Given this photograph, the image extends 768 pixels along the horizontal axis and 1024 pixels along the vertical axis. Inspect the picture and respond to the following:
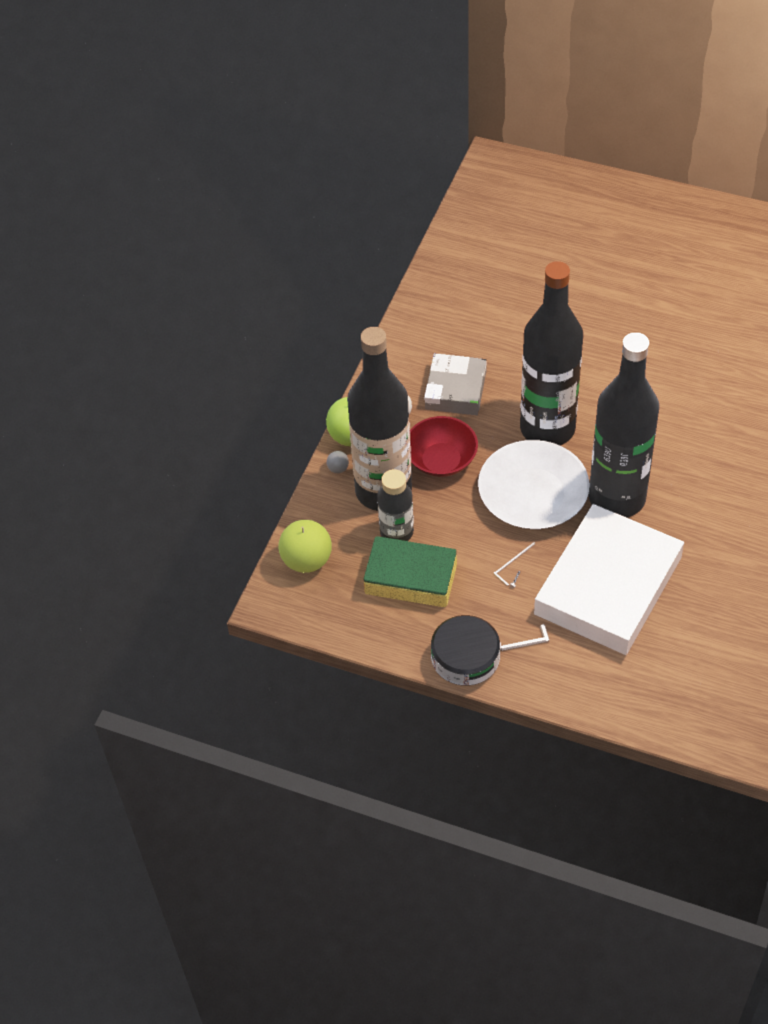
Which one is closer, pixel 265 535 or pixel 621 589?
pixel 621 589

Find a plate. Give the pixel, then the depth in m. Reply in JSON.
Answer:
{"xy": [533, 484], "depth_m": 2.244}

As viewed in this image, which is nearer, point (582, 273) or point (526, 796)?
point (582, 273)

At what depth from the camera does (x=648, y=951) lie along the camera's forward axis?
5.796 feet

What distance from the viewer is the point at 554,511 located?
221.7 cm

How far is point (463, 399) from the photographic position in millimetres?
2305

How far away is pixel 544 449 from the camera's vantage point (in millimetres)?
2259

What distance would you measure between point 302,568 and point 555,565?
0.32 m

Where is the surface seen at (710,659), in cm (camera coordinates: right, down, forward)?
(40.1, 18.1, 208.1)

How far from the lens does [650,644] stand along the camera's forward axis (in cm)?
209.7

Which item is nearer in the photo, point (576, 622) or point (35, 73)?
point (576, 622)

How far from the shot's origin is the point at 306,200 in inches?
155.06

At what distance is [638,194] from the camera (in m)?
2.56

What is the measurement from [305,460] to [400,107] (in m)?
1.10

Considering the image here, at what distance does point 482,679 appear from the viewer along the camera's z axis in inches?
81.31

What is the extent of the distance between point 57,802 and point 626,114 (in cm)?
155.5

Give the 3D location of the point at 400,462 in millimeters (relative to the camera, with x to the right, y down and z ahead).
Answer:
(21, -63, 2164)

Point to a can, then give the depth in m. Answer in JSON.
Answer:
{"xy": [465, 650], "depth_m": 2.061}

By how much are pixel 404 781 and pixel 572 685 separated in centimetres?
103.4
